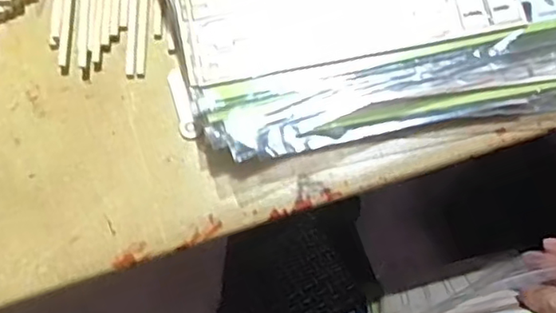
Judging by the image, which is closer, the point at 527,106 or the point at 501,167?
the point at 527,106

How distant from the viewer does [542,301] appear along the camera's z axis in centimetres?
37.3

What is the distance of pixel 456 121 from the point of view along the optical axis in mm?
358

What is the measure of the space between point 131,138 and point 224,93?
0.267 ft

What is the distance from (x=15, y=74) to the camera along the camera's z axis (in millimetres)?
393

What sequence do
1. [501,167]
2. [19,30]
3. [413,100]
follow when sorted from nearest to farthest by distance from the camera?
[413,100]
[19,30]
[501,167]

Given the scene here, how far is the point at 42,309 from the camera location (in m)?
1.030

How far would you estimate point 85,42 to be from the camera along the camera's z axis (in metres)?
0.389

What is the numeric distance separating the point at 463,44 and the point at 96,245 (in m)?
0.237

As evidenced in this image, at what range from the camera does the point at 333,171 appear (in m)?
0.365

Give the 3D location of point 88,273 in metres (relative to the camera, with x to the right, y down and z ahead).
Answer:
(-0.108, 0.067, 0.362)

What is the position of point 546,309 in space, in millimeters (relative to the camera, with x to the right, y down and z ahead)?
(162, 92, 369)

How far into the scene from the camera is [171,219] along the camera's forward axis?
366mm

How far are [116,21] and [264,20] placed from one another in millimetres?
109

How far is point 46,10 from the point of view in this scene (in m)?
0.396

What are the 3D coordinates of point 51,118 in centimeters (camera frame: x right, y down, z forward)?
(-13.9, -2.4, 38.5)

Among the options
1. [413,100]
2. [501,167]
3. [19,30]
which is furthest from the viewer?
[501,167]

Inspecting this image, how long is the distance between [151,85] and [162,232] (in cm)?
9.2

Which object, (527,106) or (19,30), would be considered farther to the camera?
(19,30)

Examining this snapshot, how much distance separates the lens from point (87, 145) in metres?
0.380

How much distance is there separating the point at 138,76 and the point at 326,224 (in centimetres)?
23.8

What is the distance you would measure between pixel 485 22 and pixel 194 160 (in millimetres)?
184
